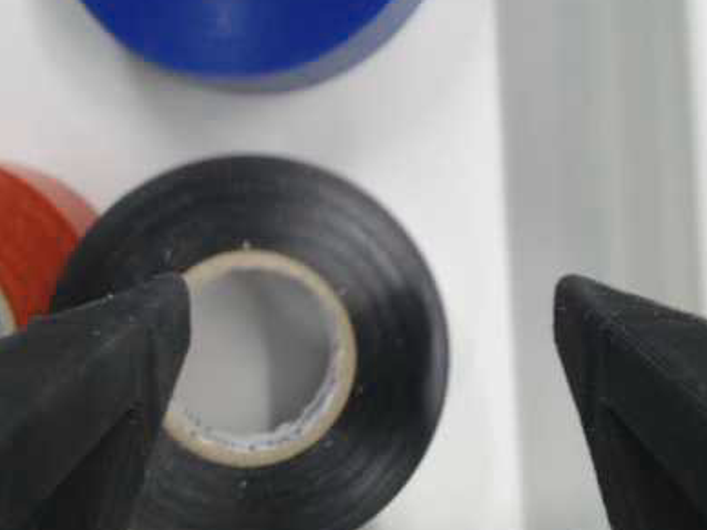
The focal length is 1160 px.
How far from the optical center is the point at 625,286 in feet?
0.700

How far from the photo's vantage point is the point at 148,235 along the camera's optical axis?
7.78 inches

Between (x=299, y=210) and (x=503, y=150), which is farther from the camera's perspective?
(x=503, y=150)

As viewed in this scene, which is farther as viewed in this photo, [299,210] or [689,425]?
[299,210]

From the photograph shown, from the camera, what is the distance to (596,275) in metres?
0.215

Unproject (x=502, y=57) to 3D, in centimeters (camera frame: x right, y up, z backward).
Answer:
(2.8, 3.9, -21.9)

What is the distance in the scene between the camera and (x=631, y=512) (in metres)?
0.136

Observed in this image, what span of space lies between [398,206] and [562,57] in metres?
0.041

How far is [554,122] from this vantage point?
0.712 ft

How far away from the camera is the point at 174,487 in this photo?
7.93 inches

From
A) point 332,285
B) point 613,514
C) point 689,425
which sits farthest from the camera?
point 332,285

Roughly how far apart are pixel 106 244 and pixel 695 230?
3.78 inches

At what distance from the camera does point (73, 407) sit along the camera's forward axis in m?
0.124

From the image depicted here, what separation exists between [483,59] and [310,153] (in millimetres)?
38

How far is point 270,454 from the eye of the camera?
0.198 meters

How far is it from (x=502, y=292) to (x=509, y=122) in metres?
0.032

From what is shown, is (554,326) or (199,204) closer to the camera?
(554,326)

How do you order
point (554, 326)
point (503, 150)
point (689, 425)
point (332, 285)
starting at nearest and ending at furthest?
point (689, 425)
point (554, 326)
point (332, 285)
point (503, 150)

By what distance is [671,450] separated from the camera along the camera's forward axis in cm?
12.1

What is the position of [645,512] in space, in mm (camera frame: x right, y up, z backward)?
(34, -29, -135)

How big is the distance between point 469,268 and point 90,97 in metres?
0.083

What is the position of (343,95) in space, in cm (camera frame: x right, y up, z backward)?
(-0.2, 3.3, -22.4)
